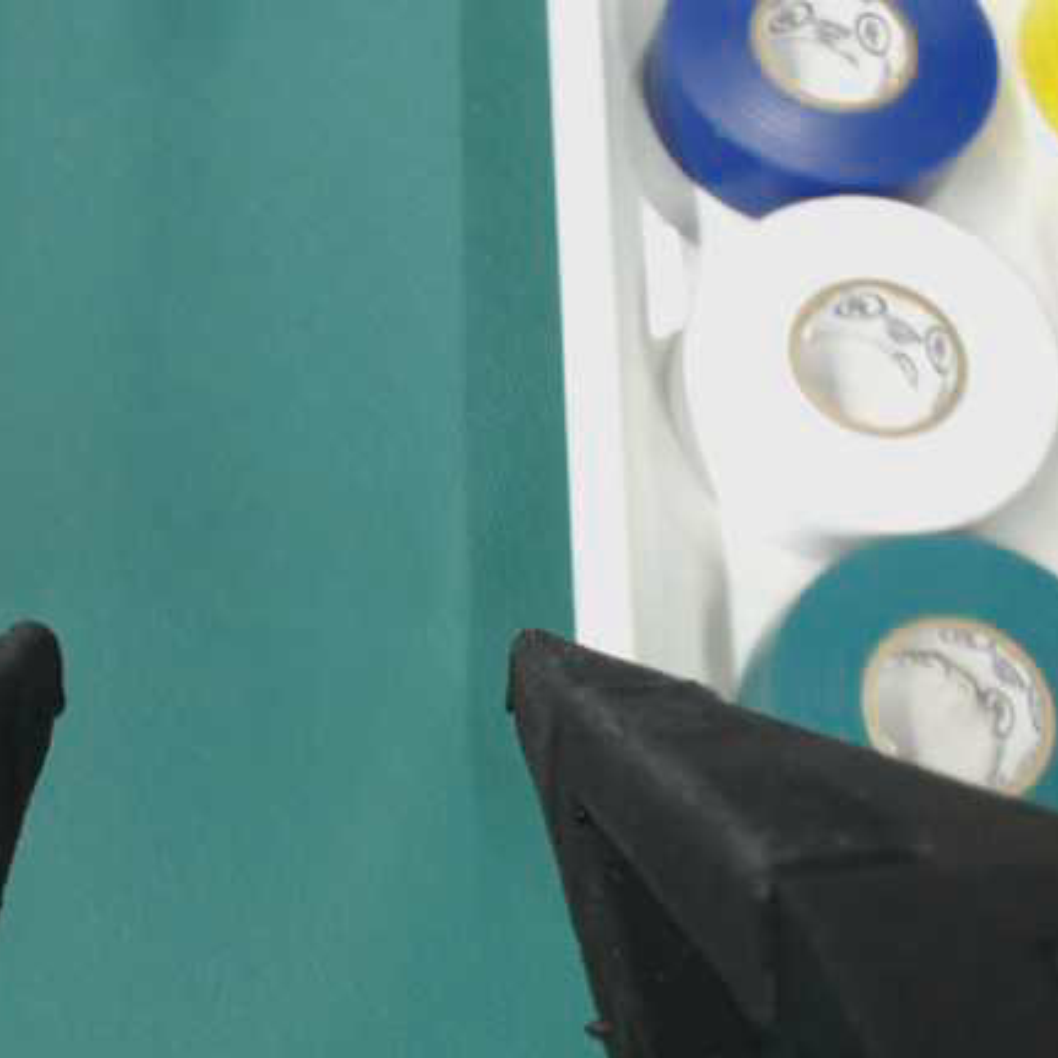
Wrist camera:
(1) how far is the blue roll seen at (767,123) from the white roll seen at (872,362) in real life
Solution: 5.5 cm.
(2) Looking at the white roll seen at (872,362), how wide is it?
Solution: 7.6 cm.
